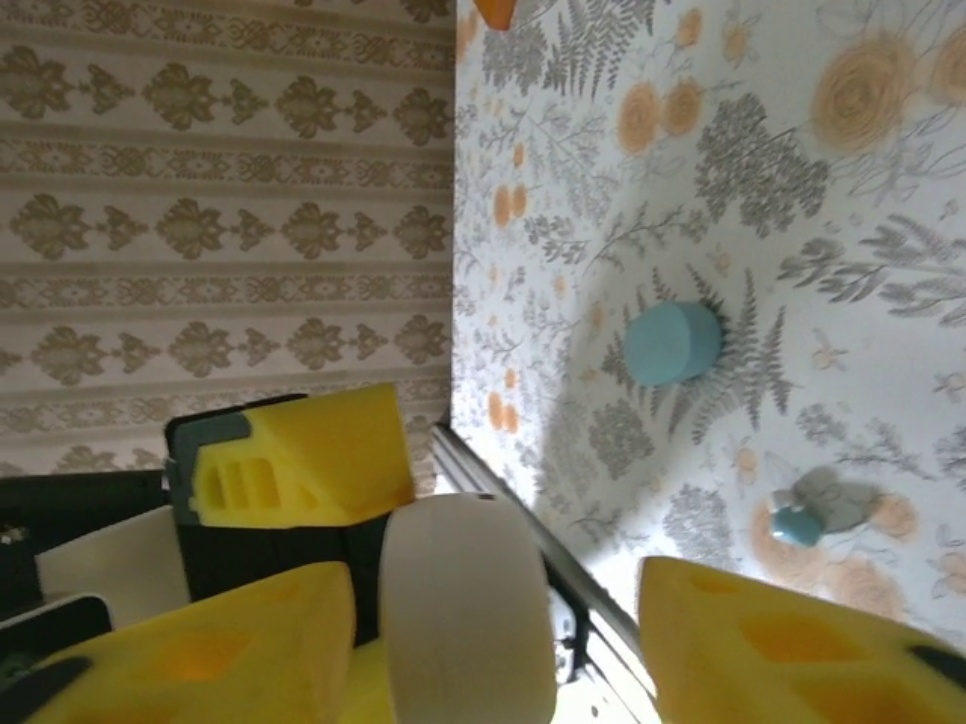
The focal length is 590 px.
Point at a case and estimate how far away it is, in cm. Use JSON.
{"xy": [461, 605], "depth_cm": 8.6}
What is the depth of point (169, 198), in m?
0.66
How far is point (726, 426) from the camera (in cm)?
30.4
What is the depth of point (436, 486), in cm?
84.8
